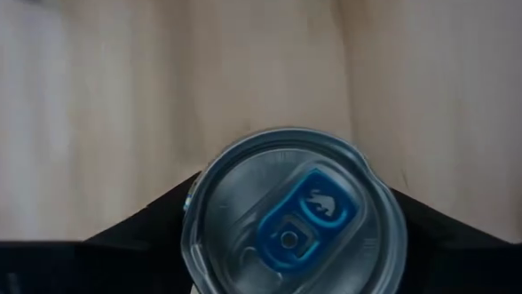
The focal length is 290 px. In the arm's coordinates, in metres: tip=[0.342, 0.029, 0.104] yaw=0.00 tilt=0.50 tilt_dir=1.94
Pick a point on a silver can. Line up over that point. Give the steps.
Silver can: pixel (295, 226)
Going straight down, the gripper lands at: (278, 186)
Offset right in the picture ≈ 0.009 m
Offset up in the picture ≈ -0.006 m
Picture right, in the arm's axes = (cos(yaw), sin(yaw)) = (cos(0.00), sin(0.00)) = (1.000, 0.000)
Picture up, in the arm's axes = (-sin(yaw), cos(yaw)) = (0.000, 1.000)
Move = offset right × picture right + offset up × picture up = 0.009 × (1.000, 0.000) + (-0.006) × (0.000, 1.000) = (0.009, -0.006) m
New position = tip + move = (0.342, 0.029) + (0.009, -0.006) = (0.351, 0.023) m
Distance to move = √(0.009² + (-0.006)²) = 0.011 m
Already lined up (within 0.02 m)? 0.011 < 0.02, so yes
